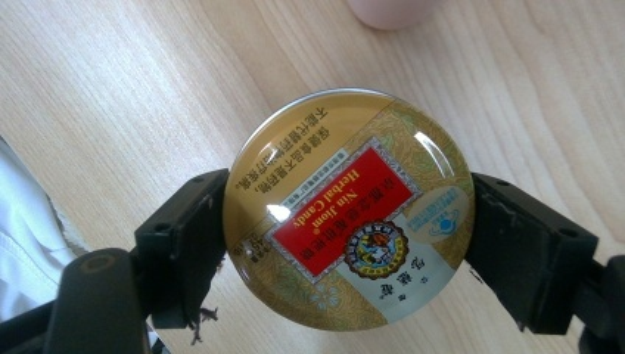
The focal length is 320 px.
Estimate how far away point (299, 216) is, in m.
0.082
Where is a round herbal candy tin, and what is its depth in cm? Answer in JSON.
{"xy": [350, 210], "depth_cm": 8.1}
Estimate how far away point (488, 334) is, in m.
0.184
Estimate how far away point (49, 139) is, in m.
0.155
